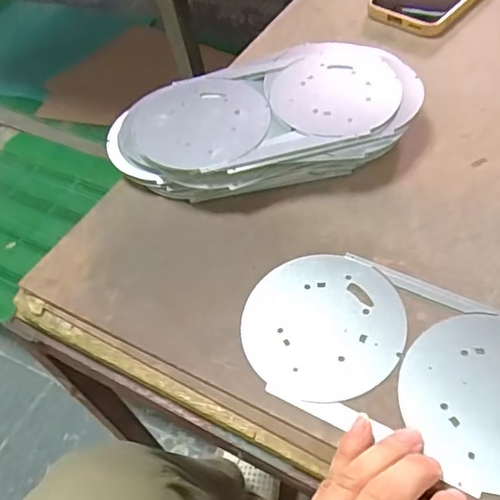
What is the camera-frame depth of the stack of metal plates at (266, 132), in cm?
39.6
